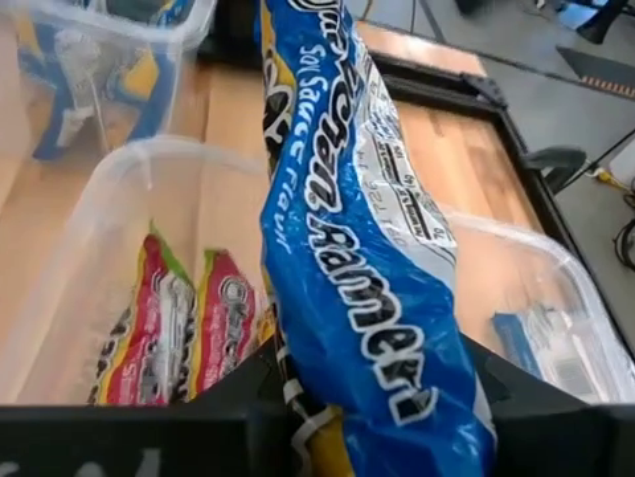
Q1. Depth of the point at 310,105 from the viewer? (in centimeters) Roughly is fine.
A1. Roughly 9 cm.

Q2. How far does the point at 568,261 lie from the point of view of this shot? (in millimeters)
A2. Roughly 257 mm.

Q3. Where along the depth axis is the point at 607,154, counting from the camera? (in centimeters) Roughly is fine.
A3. Roughly 244 cm.

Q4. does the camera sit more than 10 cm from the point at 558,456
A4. No.

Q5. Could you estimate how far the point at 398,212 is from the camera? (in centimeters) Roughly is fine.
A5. Roughly 8 cm.

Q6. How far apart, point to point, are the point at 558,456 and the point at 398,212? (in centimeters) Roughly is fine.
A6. Roughly 5 cm.

